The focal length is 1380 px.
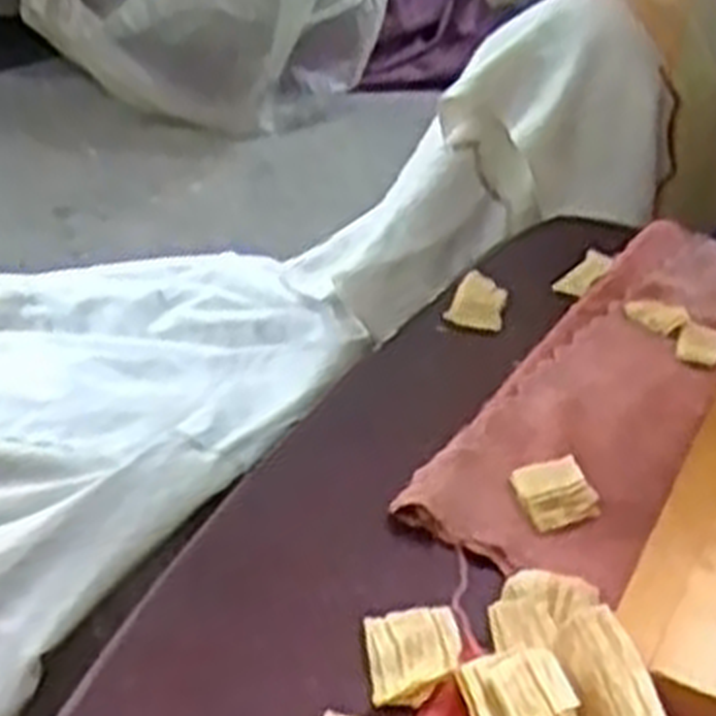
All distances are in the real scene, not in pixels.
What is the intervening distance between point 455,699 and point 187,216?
4.117ft

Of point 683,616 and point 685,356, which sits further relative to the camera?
point 685,356

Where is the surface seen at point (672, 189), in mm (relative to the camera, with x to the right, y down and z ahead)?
(163, -87, 720)

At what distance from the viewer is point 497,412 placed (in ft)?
1.61

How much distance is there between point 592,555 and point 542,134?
12.32 inches

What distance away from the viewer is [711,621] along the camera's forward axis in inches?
15.24

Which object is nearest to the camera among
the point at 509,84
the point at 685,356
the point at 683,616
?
the point at 683,616

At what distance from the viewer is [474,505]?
1.469ft

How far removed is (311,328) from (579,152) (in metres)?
0.21

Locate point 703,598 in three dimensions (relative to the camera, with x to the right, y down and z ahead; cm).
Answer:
(10.0, 7.0, 39.6)

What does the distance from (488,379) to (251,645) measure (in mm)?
151

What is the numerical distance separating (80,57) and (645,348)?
1201 millimetres

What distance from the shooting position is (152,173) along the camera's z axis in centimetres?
158.6

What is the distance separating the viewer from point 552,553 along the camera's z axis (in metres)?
0.43

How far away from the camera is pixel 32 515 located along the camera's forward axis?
0.64m

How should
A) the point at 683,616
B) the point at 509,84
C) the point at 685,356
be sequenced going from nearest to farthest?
the point at 683,616 < the point at 685,356 < the point at 509,84

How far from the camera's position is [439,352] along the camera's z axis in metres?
0.53

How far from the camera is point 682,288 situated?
57.0cm

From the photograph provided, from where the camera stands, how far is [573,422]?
0.49 meters

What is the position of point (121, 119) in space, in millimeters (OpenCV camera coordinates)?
(-273, -274, 1629)

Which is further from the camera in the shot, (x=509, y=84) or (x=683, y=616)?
(x=509, y=84)
